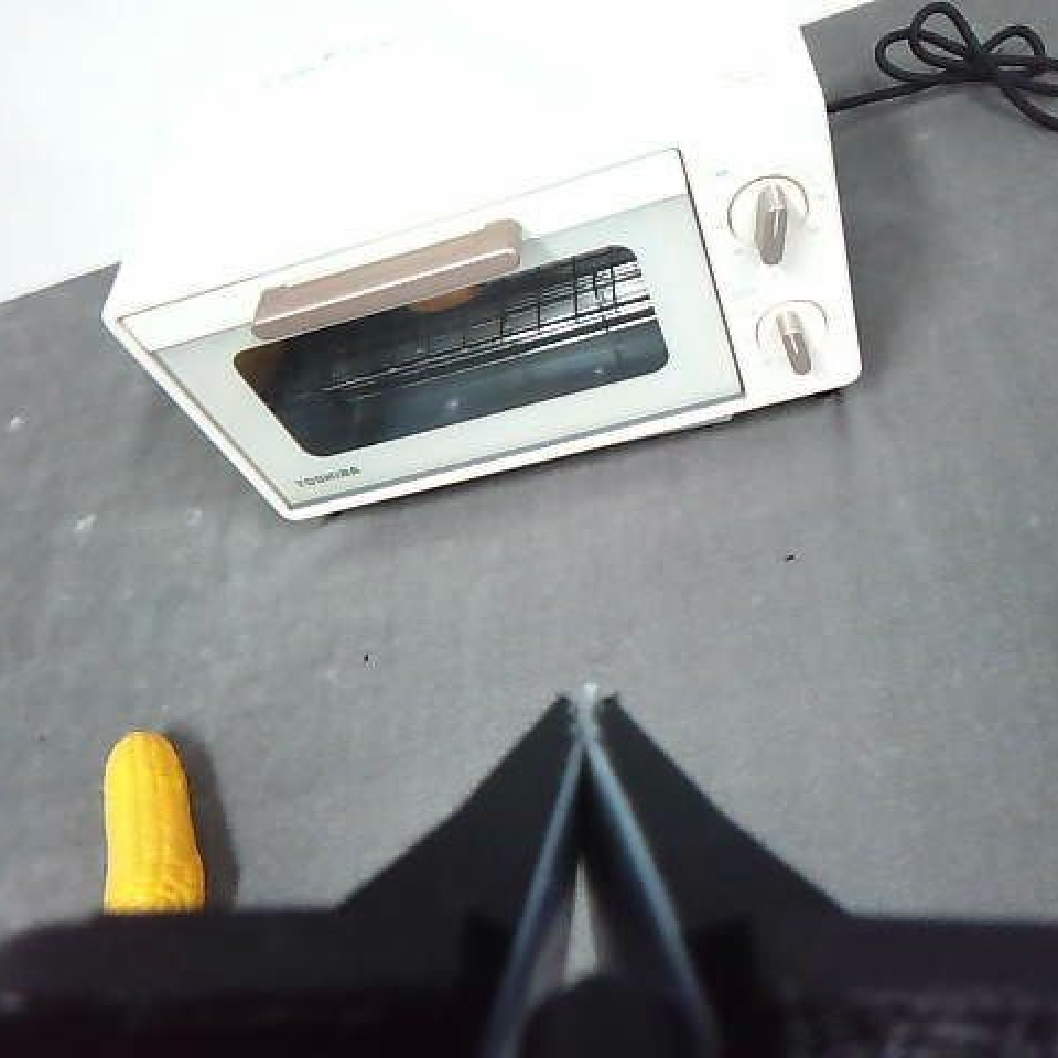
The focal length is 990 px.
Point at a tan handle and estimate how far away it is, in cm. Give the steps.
Position in the image: (459, 263)
Endpoints: (254, 321), (518, 243)
Size in pixels = sqrt((518 - 254)^2 + (321 - 243)^2) = 275 px
Actual size ≈ 12.9 cm
Depth = focal length * actual size / size in pixels = 990 * 12.9 / 275 = 46.4 cm
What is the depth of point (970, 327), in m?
0.59
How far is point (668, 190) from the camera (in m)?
0.45
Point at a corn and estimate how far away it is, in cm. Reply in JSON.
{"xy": [150, 849], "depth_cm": 49.2}
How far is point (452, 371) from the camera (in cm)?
54.0
